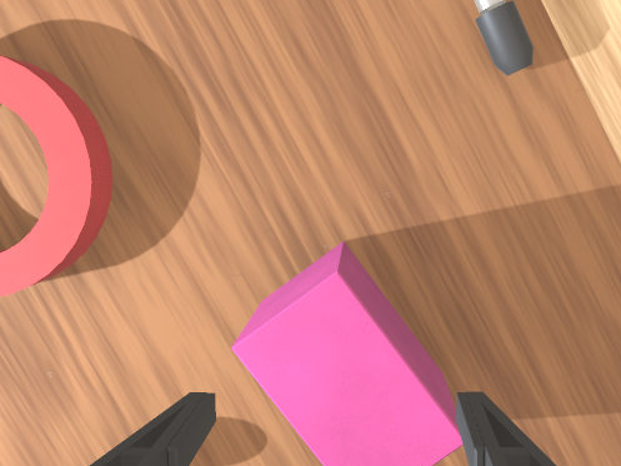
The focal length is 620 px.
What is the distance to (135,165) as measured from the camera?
315mm

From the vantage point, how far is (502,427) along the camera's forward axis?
0.115m

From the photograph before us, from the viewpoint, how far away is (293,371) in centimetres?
24.2

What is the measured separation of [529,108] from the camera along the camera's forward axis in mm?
294

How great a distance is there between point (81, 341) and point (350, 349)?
0.160 metres

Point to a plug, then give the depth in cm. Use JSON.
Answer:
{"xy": [501, 28], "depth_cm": 27.2}

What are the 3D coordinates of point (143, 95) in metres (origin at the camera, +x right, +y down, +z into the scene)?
(-0.081, -0.067, 0.310)

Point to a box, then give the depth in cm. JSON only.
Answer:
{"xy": [351, 379], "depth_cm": 24.1}

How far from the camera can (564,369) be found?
0.310 metres

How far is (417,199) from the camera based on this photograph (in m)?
0.305

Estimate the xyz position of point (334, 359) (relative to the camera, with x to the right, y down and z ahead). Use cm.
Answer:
(1.0, 4.9, 24.0)

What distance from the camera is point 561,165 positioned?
0.973 ft

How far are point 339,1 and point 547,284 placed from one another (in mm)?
175

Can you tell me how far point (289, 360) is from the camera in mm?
242
